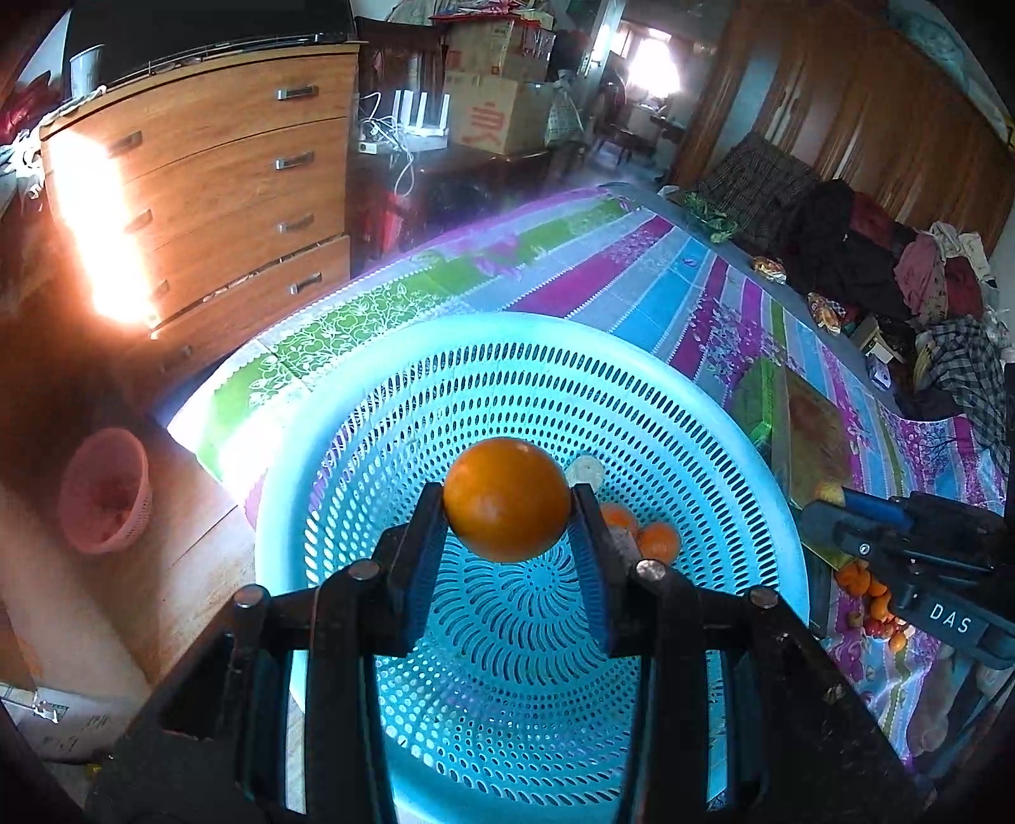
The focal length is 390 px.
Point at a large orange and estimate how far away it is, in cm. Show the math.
Pixel: (505, 490)
Opposite edges: (443, 499), (569, 499)
Size in pixels = 569 - 443 = 126 px
Actual size: about 3.6 cm
Depth = focal length * actual size / size in pixels = 390 * 3.6 / 126 = 11.1 cm
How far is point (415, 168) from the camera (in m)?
1.02
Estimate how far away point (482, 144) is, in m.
1.27
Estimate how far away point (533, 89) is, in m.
1.18
